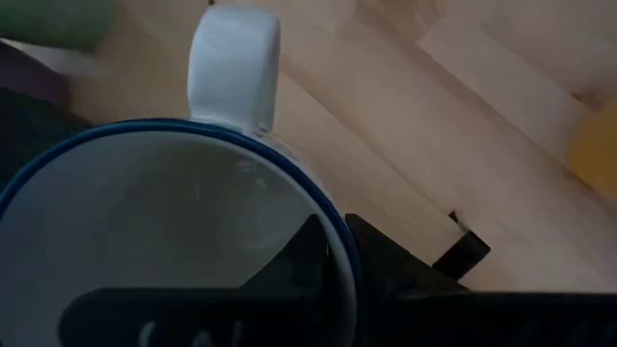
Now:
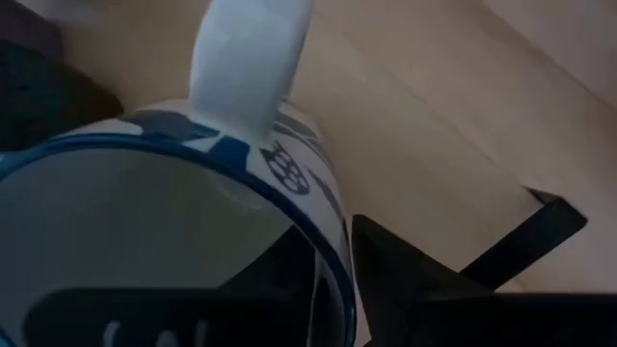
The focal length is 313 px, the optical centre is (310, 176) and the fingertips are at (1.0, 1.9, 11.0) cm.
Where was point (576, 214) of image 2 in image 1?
[485, 245]
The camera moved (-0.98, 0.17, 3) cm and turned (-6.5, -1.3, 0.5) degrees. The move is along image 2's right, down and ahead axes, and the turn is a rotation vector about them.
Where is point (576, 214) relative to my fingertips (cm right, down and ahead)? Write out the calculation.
Match in image 1: (485, 245)
Lens distortion: small
Without the rotation = (485, 245) rotated by (6.5, 1.3, -0.5) degrees = (492, 208)
Disparity in x = 492 - 576 = -84 px
Pixels from centre = 492 - 310 = 182 px
Depth = (focal length × move right - pixels from centre × move ahead) / disparity = (313 × (-0.98) - 182 × 3) / (-84) = (-306.74 - 546) / (-84) = -852.74 / (-84) = 10.2 cm
Right of the camera = (x - centre x) × depth / focal length = (576 - 310) × 10.2 / 313 = 8.7 cm
Down from the camera = (y - centre y) × depth / focal length = (214 - 176) × 10.2 / 313 = 1.2 cm
Offset = (right, down, depth) - fingertips = (8.7, 1.2, 10.2) - (1.0, 1.9, 11.0) = (7.7, -0.7, -0.8) cm
Would the fingertips close on that exact spot? no
